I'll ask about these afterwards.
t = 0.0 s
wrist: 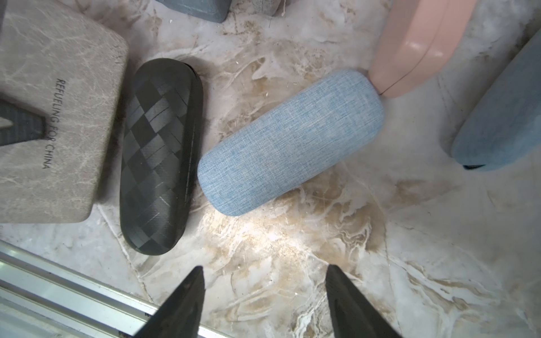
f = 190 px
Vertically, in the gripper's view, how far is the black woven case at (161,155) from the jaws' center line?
0.028 m up
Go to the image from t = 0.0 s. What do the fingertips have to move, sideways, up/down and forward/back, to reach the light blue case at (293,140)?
0.019 m to the right / 0.041 m up / 0.076 m forward
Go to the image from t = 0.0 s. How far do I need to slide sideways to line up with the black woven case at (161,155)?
0.087 m to the left
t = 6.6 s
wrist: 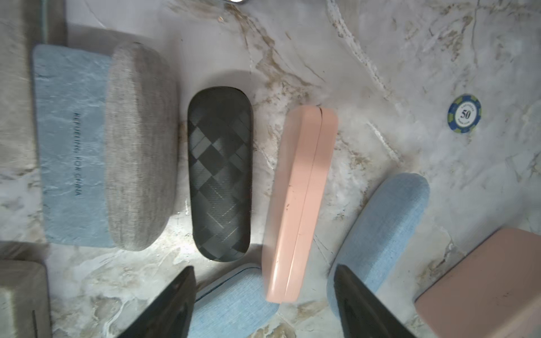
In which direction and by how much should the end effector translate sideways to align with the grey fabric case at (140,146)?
0.094 m to the left
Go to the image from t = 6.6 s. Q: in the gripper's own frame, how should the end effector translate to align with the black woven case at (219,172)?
0.043 m to the left / 0.009 m up
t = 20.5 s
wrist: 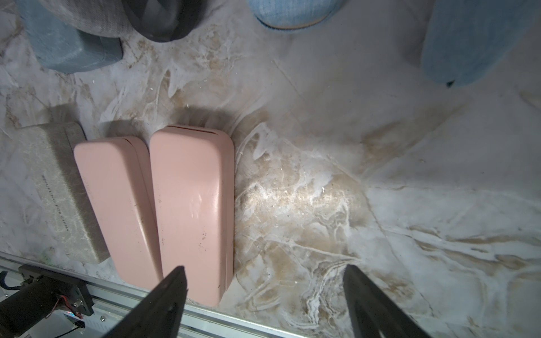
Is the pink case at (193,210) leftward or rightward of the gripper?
left
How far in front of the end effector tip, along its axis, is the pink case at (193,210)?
0.065 m
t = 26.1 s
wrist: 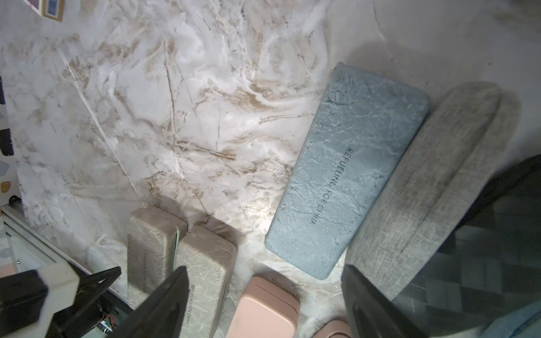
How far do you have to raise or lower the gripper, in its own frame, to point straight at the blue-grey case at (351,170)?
0.024 m up
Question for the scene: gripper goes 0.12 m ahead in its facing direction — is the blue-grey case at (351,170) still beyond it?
no
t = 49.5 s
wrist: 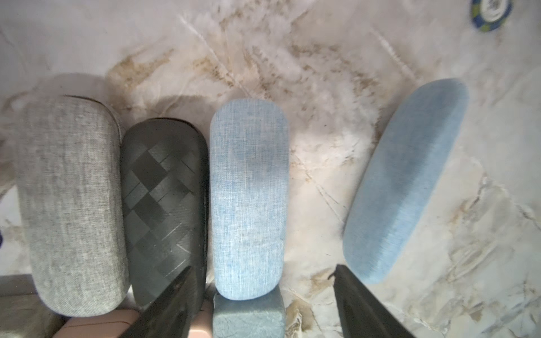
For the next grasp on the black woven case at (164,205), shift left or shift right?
left
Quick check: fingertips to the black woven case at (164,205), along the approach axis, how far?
0.046 m
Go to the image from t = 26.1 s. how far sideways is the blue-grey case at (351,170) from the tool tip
0.062 m to the right
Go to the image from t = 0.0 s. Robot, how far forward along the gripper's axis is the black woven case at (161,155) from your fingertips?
0.078 m
